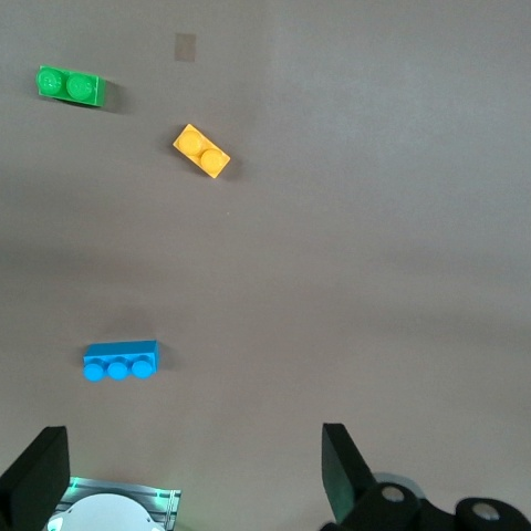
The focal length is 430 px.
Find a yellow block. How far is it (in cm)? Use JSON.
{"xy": [200, 149], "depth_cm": 49.6}
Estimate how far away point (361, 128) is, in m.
0.534
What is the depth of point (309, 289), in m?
0.599
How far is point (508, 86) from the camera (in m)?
0.525
